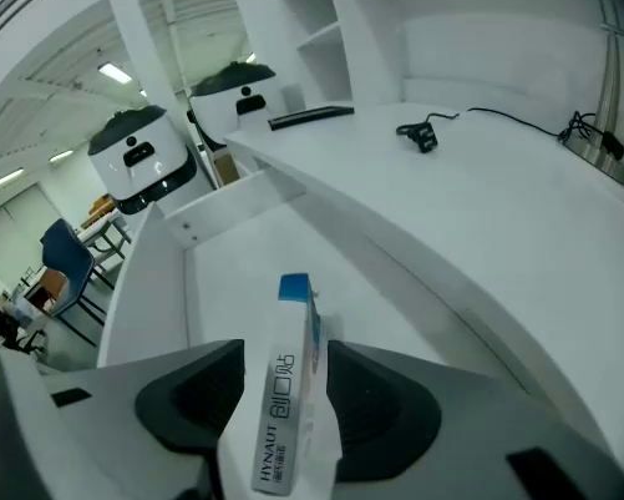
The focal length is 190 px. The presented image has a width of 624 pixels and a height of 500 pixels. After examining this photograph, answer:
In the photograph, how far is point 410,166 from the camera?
15.3 centimetres

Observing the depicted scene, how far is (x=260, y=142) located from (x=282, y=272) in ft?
0.800

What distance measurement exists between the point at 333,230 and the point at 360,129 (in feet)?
0.551

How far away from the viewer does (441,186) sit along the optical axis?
12.6cm

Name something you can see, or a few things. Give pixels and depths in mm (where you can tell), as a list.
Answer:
- small box [283, 368]
- desk [486, 205]
- open drawer [214, 268]: 277 mm

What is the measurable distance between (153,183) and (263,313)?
103.9cm

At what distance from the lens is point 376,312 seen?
0.637 ft

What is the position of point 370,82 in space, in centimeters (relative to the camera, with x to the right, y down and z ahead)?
(18.2, -47.3, 43.0)

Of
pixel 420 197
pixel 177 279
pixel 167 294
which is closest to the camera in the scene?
pixel 420 197

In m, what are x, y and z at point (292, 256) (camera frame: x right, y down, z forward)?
(-0.029, 0.009, 0.271)

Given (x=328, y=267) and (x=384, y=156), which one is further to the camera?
(x=328, y=267)

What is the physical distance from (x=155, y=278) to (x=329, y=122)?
1.331ft

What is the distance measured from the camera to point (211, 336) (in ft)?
0.644

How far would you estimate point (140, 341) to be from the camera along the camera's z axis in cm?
11.6

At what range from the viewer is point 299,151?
228mm

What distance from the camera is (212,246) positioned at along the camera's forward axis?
0.319 meters

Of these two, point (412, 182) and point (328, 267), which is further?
point (328, 267)

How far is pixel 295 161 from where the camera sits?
7.98 inches
